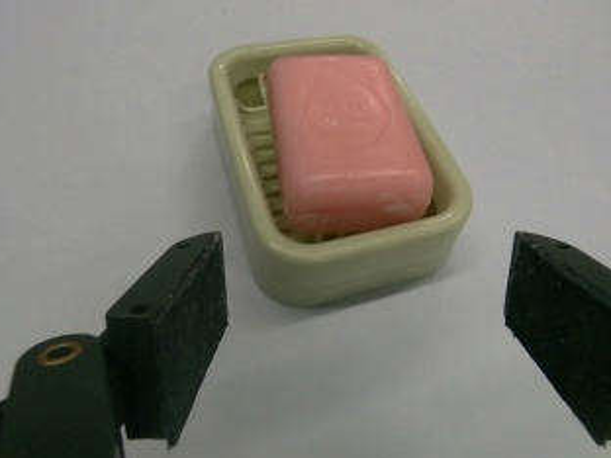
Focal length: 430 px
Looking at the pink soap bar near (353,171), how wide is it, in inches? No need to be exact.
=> about 2 in
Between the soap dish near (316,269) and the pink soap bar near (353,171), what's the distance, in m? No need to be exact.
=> about 0.04 m
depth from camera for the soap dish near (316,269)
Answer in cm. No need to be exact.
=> about 14 cm
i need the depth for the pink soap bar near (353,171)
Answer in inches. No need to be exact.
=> about 6 in
